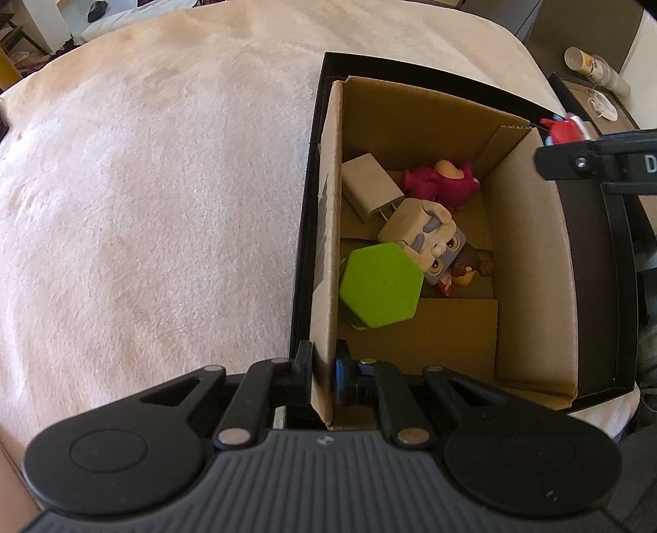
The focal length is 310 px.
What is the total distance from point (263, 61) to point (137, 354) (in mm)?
335

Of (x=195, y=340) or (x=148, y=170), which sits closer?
(x=195, y=340)

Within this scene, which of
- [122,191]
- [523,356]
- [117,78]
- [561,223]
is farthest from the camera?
[117,78]

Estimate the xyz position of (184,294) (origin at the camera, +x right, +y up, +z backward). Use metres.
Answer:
(-0.108, -0.014, -0.217)

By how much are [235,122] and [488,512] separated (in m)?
0.32

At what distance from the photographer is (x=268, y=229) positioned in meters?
0.24

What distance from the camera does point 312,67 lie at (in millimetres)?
291

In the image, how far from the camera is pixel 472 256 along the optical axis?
0.21 meters

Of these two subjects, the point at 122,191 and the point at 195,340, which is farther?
the point at 122,191

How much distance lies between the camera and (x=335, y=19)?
12.31 inches

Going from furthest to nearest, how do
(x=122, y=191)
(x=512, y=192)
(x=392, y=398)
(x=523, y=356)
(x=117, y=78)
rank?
(x=117, y=78) → (x=122, y=191) → (x=512, y=192) → (x=523, y=356) → (x=392, y=398)

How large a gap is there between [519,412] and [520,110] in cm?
38.6

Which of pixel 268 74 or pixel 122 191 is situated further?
pixel 268 74

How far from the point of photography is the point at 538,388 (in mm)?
159

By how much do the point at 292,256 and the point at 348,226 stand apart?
4.9 centimetres

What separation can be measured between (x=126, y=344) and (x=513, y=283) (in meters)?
0.31

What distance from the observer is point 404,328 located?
0.22 metres

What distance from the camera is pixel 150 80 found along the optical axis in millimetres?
272

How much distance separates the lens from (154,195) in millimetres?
236

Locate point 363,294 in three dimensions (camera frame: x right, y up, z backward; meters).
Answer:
(0.022, -0.010, -0.170)

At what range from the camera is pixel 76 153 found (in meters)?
0.24

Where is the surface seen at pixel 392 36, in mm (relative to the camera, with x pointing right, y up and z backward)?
(93, 326, -314)

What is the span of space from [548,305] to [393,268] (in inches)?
4.52
